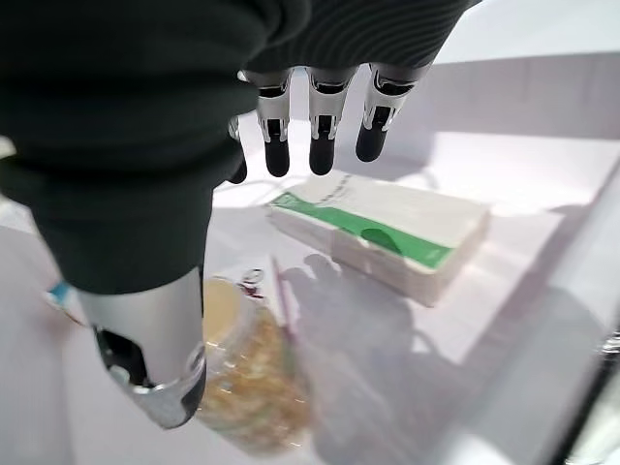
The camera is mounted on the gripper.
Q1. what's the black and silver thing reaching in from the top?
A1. a robot hand

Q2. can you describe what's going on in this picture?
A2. a black and silver robot hand hangs over a pale surface with its fingers pointing down. below it are a white box with a green stripe and a see-through container of golden-brown stuff, and the hand casts a shadow across the scene.

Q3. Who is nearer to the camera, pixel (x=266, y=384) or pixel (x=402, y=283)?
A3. pixel (x=266, y=384)

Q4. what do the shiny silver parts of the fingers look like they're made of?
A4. metal, by the look of it

